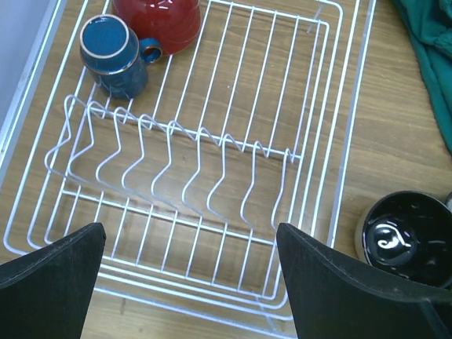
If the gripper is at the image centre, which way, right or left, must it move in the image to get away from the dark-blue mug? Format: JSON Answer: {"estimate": "right"}
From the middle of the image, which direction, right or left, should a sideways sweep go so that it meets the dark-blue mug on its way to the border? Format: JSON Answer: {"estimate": "left"}
